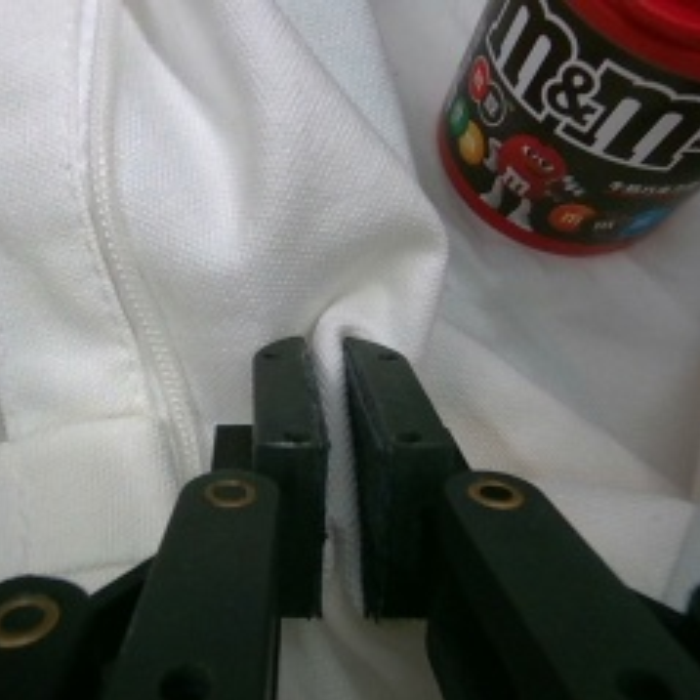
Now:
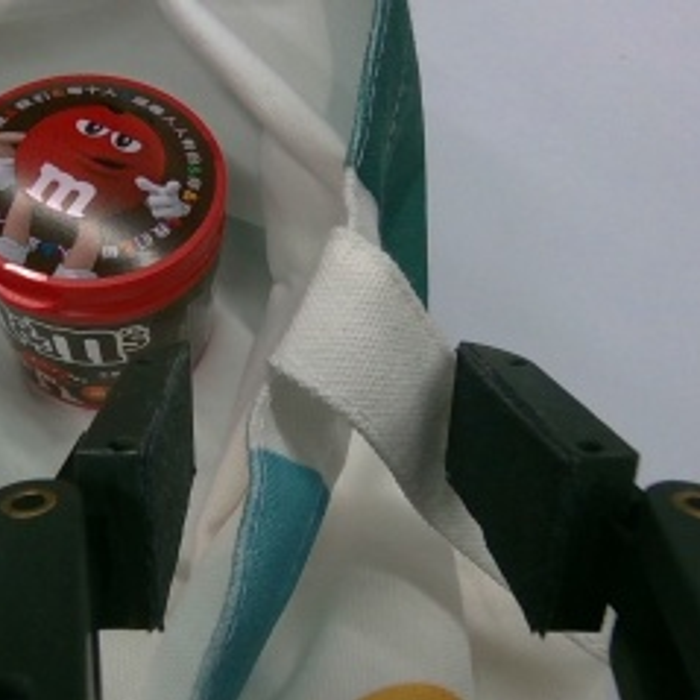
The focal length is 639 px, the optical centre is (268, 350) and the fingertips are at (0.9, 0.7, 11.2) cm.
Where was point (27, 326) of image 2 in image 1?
[590, 81]
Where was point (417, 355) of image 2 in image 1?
out of view
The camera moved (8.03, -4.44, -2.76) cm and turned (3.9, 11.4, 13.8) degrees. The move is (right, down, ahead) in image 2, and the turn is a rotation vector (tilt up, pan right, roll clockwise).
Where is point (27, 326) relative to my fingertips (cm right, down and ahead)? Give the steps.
Match in image 1: (590, 81)
Lens distortion: small
Corrected for the turn = (590, 81) rotated by (-3.9, -11.4, -13.8) degrees = (378, 98)
Disparity in x = 378 - 27 = 351 px
Pixels from centre = 378 - 268 = 110 px
Depth = (focal length * move right - pixels from centre * move ahead) / disparity = (639 * 8.03 - 110 * (-2.76)) / 351 = (5131.17 - (-303.6)) / 351 = 5434.77 / 351 = 15.5 cm
Right of the camera = (x - centre x) * depth / focal length = (27 - 268) * 15.5 / 639 = -5.8 cm
Down from the camera = (y - centre y) * depth / focal length = (326 - 350) * 15.5 / 639 = -0.6 cm
Offset = (right, down, depth) - fingertips = (-5.8, -0.6, 15.5) - (0.9, 0.7, 11.2) = (-6.7, -1.3, 4.3) cm
If I closed now, would that point be between the fingertips? no
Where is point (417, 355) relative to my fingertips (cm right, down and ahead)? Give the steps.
Match in image 1: out of view, so can't triangulate
Depth ≈ 9.9 cm
Right of the camera = (x - centre x) * depth / focal length = (417 - 268) * 9.9 / 639 = 2.3 cm
Down from the camera = (y - centre y) * depth / focal length = (355 - 350) * 9.9 / 639 = 0.1 cm
Offset = (right, down, depth) - fingertips = (2.3, 0.1, 9.9) - (0.9, 0.7, 11.2) = (1.4, -0.6, -1.3) cm
If I closed now, would that point be between the fingertips? yes
